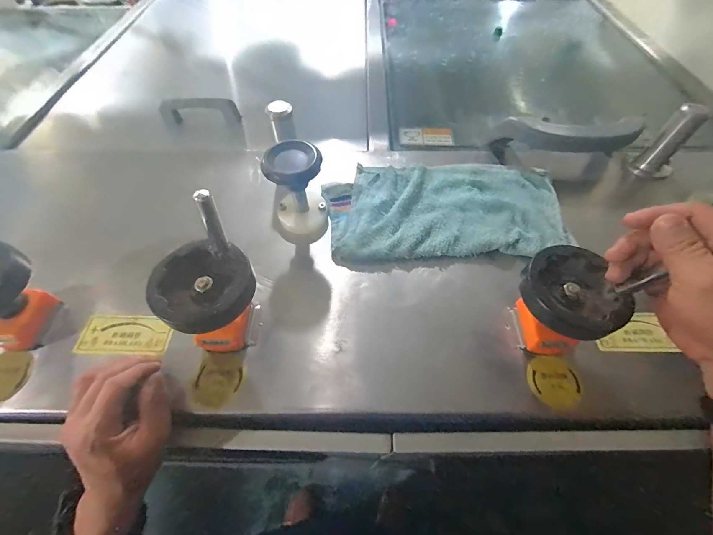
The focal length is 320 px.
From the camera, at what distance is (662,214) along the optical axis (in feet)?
0.849

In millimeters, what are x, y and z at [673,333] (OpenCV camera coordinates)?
(276, 57, 276)

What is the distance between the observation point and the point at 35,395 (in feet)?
1.151

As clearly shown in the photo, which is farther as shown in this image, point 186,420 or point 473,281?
point 473,281

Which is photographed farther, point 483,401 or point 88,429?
point 483,401

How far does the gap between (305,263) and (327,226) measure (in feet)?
0.237

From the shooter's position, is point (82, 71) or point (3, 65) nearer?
point (82, 71)

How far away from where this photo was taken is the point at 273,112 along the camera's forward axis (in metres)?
0.462

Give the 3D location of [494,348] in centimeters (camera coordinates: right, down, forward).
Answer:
(17.0, 9.9, 38.9)

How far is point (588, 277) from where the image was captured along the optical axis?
1.103 ft

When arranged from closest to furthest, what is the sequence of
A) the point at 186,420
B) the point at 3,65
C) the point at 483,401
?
1. the point at 186,420
2. the point at 483,401
3. the point at 3,65

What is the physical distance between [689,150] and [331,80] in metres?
0.801

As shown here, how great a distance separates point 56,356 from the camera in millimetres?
369

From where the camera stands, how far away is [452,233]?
445 mm

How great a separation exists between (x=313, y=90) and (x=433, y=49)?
1.080ft

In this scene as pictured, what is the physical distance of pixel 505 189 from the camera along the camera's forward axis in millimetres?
491

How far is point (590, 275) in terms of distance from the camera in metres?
0.335

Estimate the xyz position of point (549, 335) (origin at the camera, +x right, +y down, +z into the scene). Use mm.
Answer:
(227, 80, 373)

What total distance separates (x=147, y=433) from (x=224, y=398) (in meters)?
0.072

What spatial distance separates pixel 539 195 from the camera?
48.3cm

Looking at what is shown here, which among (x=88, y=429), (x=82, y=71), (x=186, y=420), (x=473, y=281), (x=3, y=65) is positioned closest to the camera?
(x=88, y=429)

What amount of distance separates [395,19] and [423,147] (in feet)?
1.859

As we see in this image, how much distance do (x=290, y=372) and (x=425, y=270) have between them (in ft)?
0.722
